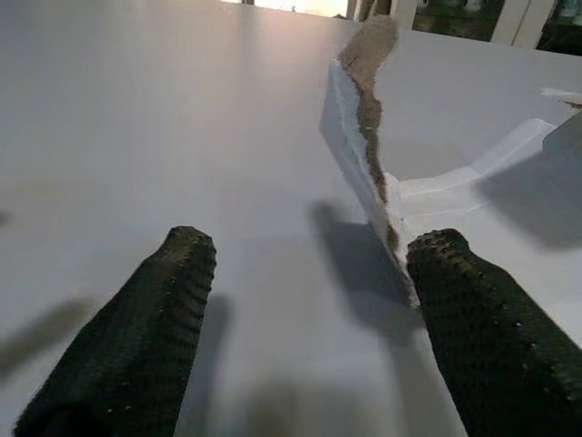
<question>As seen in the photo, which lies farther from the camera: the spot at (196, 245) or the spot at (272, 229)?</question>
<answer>The spot at (272, 229)</answer>
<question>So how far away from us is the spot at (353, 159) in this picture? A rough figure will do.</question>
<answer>About 12 cm</answer>
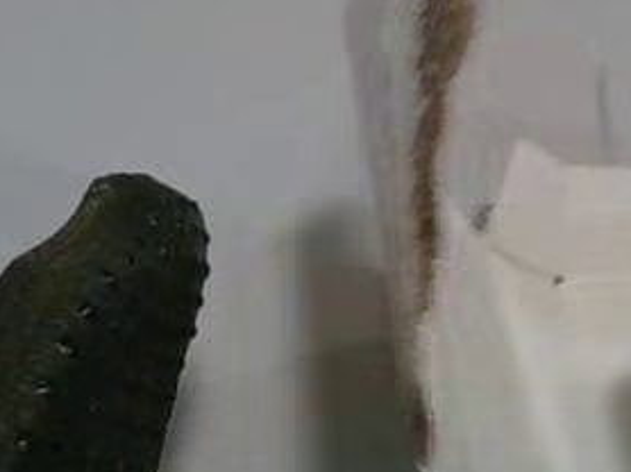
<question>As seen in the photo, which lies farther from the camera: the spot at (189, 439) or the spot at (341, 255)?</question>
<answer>The spot at (341, 255)</answer>
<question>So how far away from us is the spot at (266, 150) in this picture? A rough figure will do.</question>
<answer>About 18 cm</answer>
